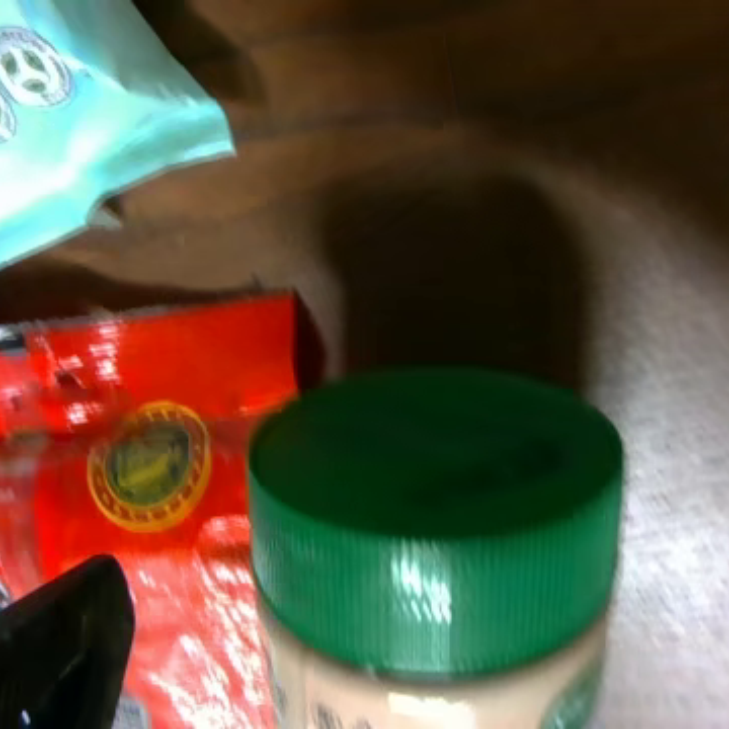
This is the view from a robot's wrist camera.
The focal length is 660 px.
Would nudging the camera rightward bring the pale green wipes pack closer to the middle of the view? no
Keeping the green-lidded jar visible while masking the pale green wipes pack, from which side of the image should a card slide in: right or left? left
